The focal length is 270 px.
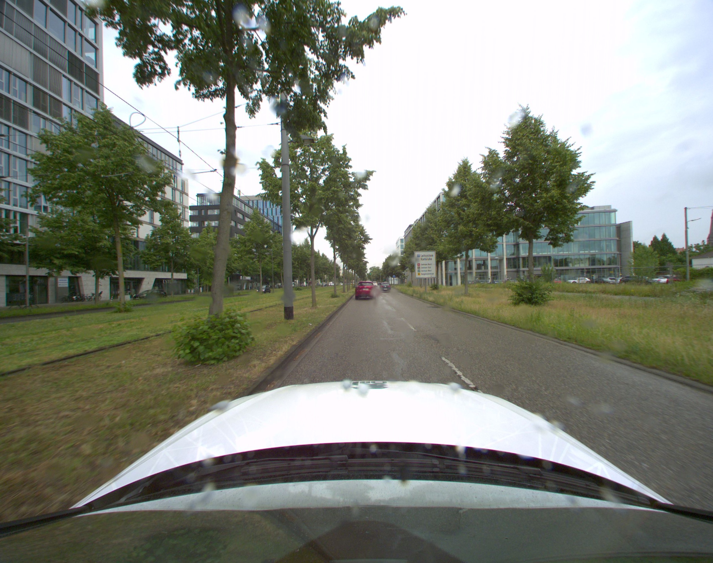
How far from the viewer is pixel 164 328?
8.77 meters

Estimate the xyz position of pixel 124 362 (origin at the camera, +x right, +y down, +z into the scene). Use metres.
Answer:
(-4.65, 1.59, 5.23)

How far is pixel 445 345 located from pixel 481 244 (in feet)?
69.6

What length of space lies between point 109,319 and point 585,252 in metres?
87.6

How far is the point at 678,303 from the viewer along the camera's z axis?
11.2 m

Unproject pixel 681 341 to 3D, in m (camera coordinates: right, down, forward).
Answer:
(5.82, 1.10, 4.85)

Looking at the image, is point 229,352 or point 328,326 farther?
point 328,326

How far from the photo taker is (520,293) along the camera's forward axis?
14558mm

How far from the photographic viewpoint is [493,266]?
71313 mm

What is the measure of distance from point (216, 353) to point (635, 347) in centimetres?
783

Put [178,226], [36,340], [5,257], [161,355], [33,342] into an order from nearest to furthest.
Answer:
[161,355]
[33,342]
[36,340]
[5,257]
[178,226]

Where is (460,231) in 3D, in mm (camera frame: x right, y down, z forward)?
(8189, -3949, 22001)

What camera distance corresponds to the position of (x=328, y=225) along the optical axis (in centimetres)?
1640

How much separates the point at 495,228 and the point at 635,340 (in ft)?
36.7

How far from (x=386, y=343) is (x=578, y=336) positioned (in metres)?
4.53

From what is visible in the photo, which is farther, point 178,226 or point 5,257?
point 178,226

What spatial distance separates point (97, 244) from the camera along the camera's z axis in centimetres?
2315

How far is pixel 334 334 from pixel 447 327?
384cm

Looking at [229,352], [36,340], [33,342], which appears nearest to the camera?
[229,352]

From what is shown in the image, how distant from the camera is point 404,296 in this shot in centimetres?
2820

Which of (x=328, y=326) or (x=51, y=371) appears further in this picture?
(x=328, y=326)

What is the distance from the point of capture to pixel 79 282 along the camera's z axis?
36474mm

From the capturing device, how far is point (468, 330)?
8.15 metres
